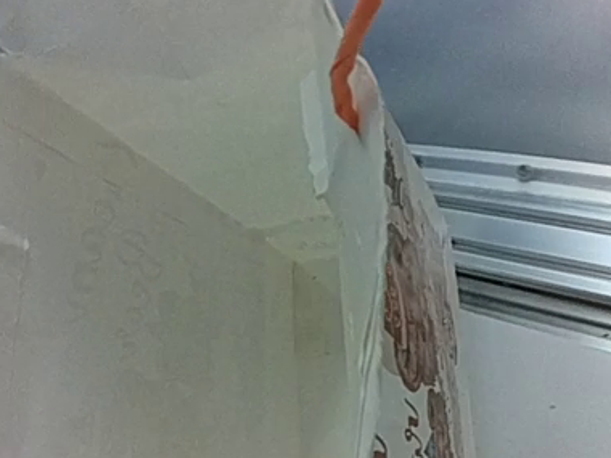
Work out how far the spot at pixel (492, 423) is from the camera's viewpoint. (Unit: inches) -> 13.1
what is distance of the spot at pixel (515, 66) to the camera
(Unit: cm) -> 40.1
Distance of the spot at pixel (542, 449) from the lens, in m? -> 0.306
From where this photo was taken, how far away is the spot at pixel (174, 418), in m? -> 0.218
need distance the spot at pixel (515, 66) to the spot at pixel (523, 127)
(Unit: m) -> 0.059
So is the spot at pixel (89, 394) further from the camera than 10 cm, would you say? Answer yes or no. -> yes
